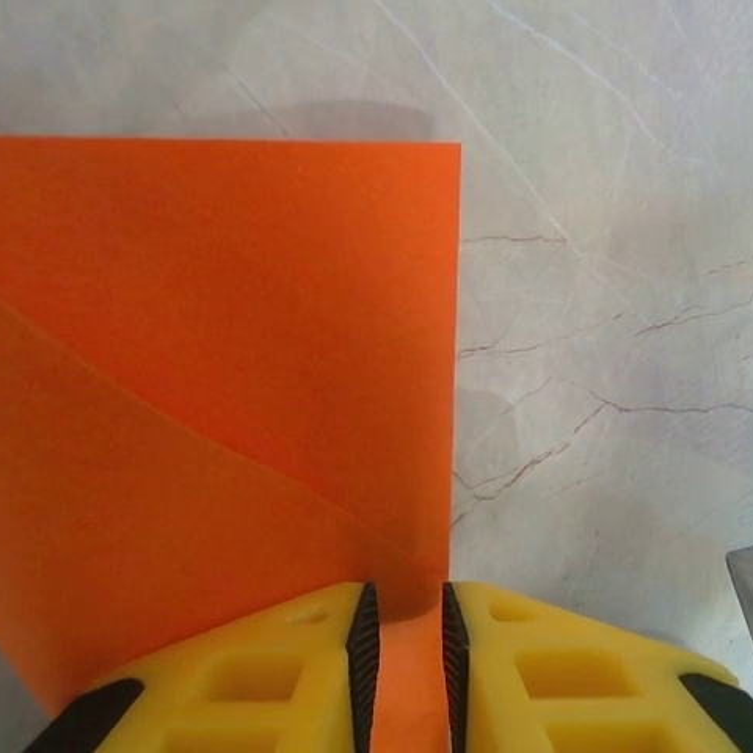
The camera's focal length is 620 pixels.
<question>Estimate the left/right move needed to align the gripper with the orange sheet at pixel [182, 344]. [millimeters] No need to be exact. Return JSON. Positive means right.</question>
<answer>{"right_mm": -25}</answer>
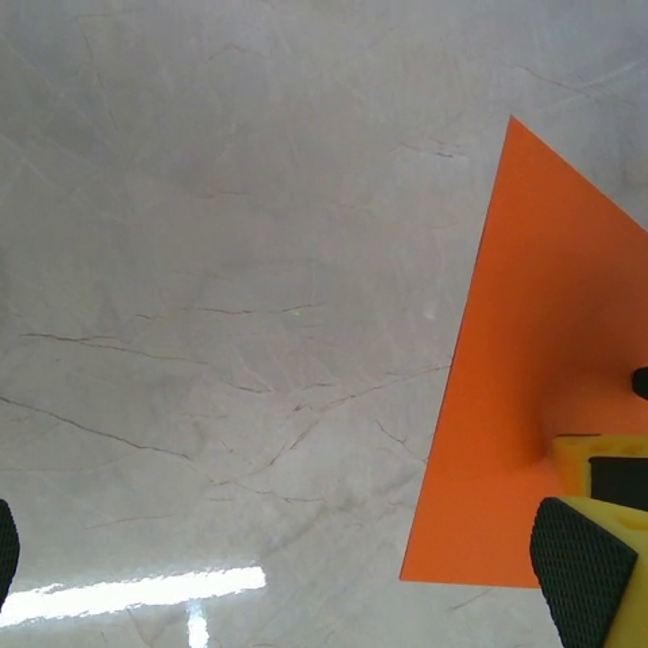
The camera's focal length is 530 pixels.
<question>Estimate the left/right move needed to align the gripper with the orange paper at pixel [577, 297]. [millimeters] No need to be exact. Return JSON. Count right as positive.</question>
<answer>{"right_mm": 146}</answer>
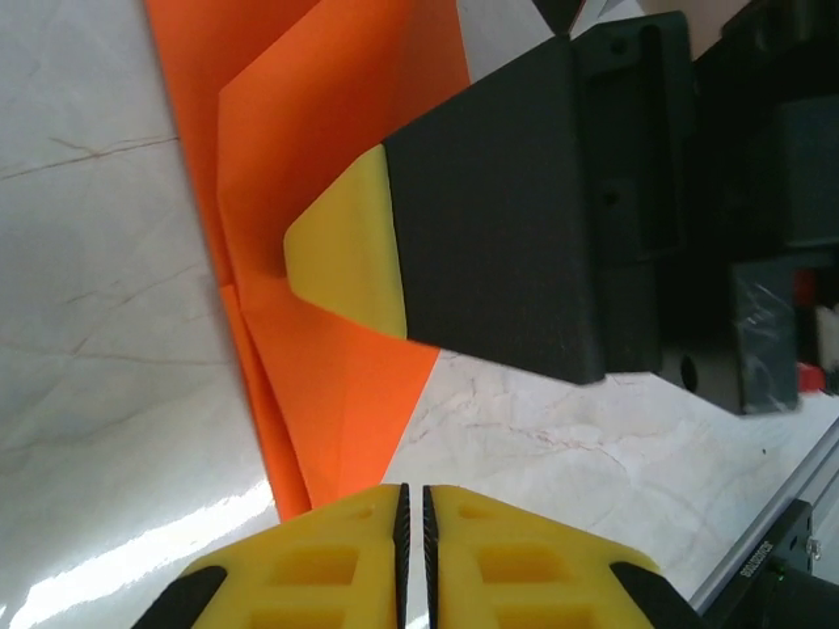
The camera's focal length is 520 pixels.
<question>Estimate the left/right move needed to align the gripper with the orange sheet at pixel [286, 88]. [millimeters] No need to be exact. Return JSON. Positive means right.</question>
<answer>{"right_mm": -31}</answer>
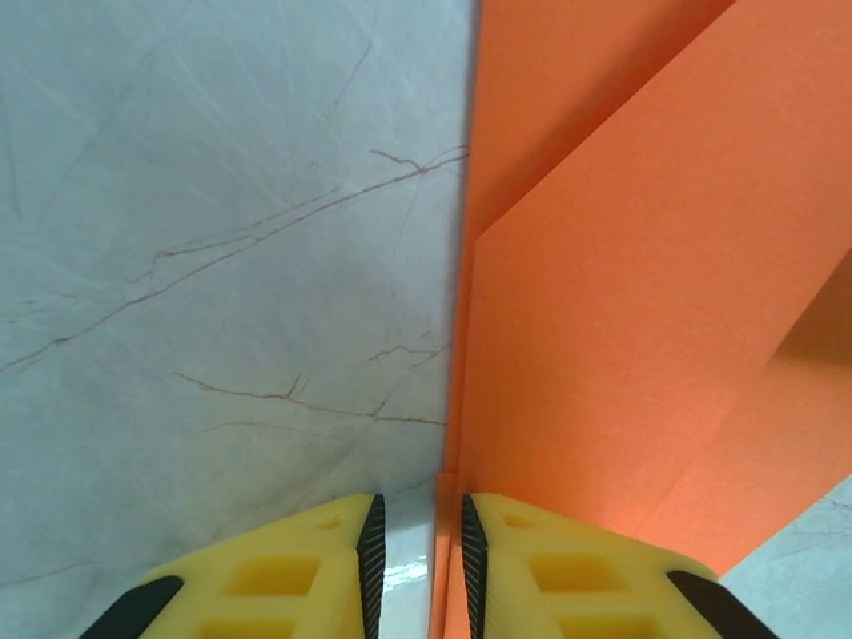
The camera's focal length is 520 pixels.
<question>Estimate the left/right move needed to align the gripper with the orange sheet at pixel [640, 286]. [millimeters] No need to be exact. Return JSON. Use signs: + is right.</question>
<answer>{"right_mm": 38}</answer>
